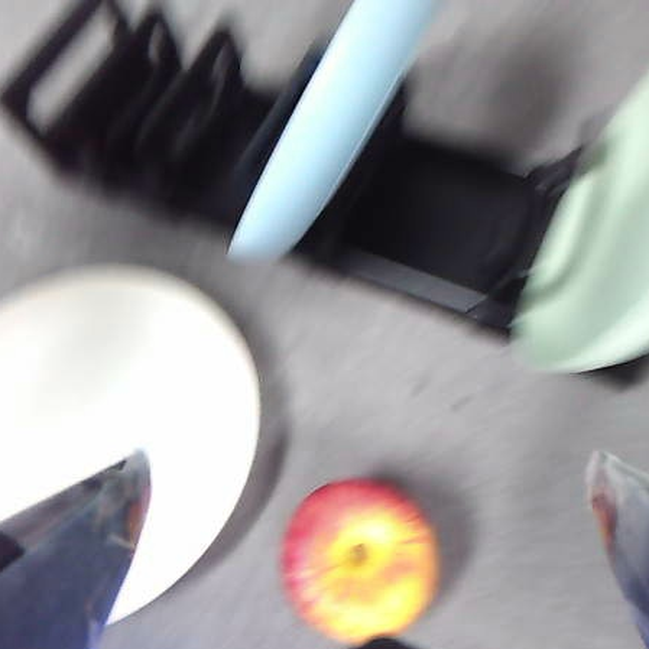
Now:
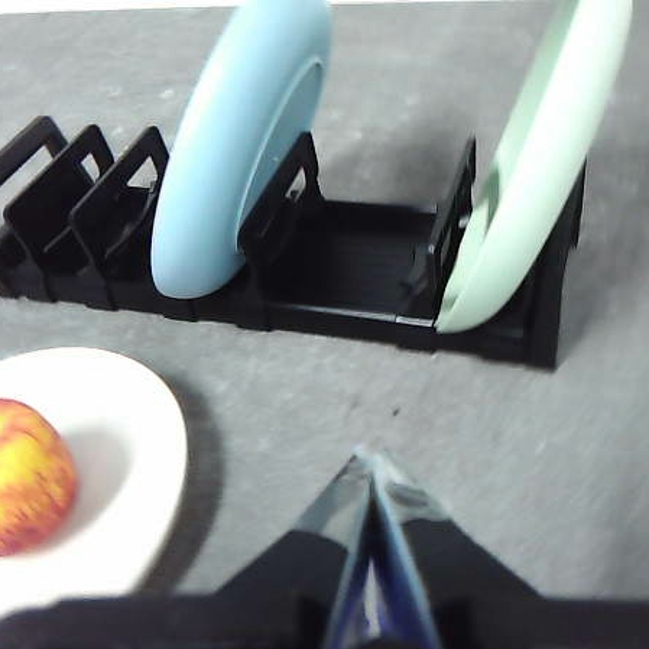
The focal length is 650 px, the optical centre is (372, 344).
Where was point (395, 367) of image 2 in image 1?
[463, 353]
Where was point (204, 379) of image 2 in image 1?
[272, 325]
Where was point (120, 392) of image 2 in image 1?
[190, 337]
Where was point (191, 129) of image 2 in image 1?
[301, 141]
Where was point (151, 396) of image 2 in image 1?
[221, 351]
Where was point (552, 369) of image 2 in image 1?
[625, 389]
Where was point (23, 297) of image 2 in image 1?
[82, 186]
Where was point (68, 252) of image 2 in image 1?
[131, 143]
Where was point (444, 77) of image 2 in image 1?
out of view
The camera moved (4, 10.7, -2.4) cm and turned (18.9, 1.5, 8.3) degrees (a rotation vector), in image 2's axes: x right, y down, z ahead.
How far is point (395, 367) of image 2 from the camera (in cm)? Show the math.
Same point in image 1: (463, 353)
Lens distortion: small
Without the rotation = (463, 353) rotated by (-18.9, -1.5, -8.3) degrees = (467, 562)
Shift in y = 562 − 367 = 195 px
Pixels from centre = 562 − 344 = 218 px
Depth = (focal length × move down − pixels from centre × move ahead) ÷ shift = (650 × 10.7 − 218 × (-2.4)) ÷ 195 = (6955 − (-523.2)) ÷ 195 = 7478.2 ÷ 195 = 38.3 cm
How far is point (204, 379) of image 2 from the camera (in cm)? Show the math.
Same point in image 1: (272, 325)
Lens distortion: small
Without the rotation = (272, 325) rotated by (-18.9, -1.5, -8.3) degrees = (263, 562)
Shift in y = 562 − 379 = 183 px
Pixels from centre = 562 − 344 = 218 px
Depth = (focal length × move down − pixels from centre × move ahead) ÷ shift = (650 × 10.7 − 218 × (-2.4)) ÷ 183 = (6955 − (-523.2)) ÷ 183 = 7478.2 ÷ 183 = 40.9 cm
